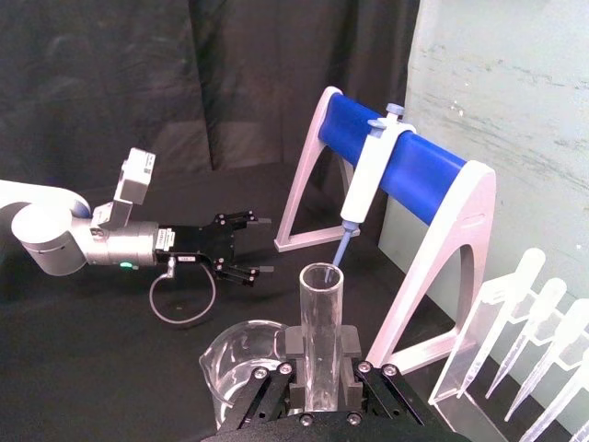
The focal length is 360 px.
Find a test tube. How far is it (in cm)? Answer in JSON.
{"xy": [322, 280], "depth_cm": 13.8}
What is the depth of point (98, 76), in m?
0.687
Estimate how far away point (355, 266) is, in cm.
61.9
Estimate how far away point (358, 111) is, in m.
0.463
